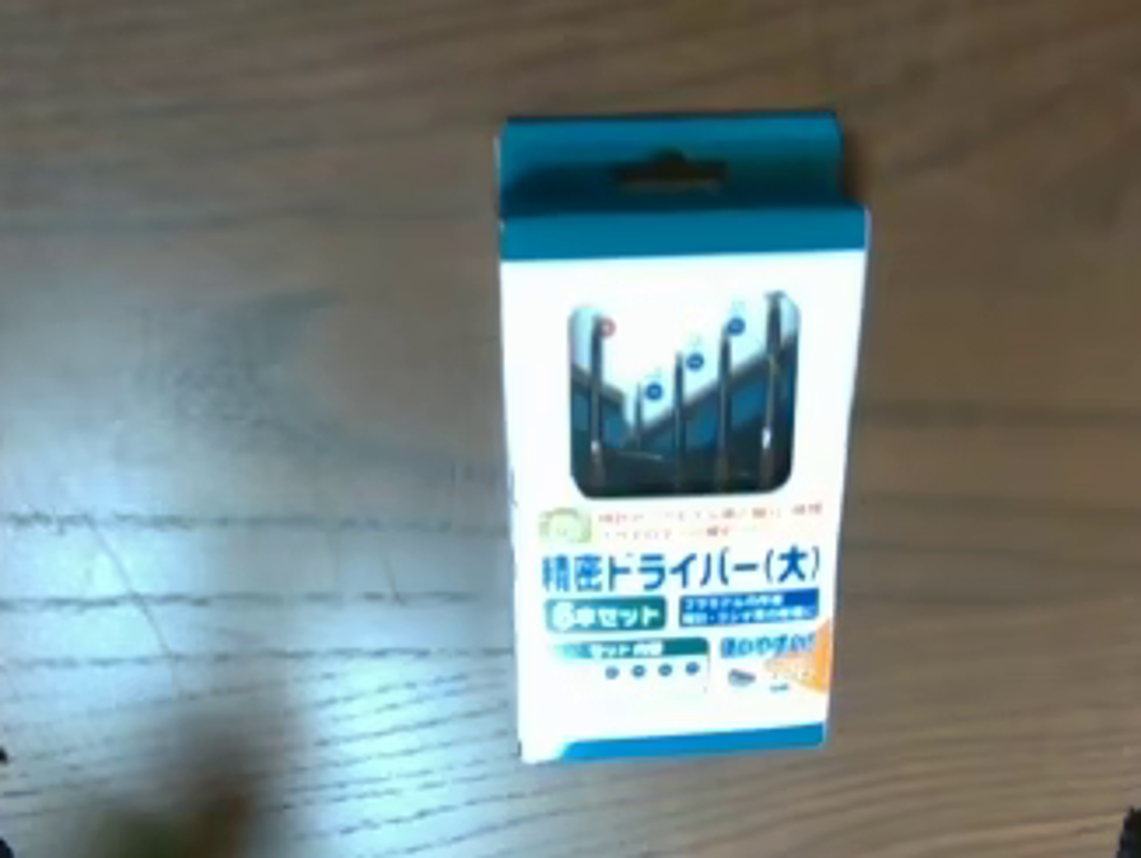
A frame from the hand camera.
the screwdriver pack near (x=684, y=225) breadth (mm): 73
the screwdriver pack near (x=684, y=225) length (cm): 14.7
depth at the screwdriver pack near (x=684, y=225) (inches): 9.1
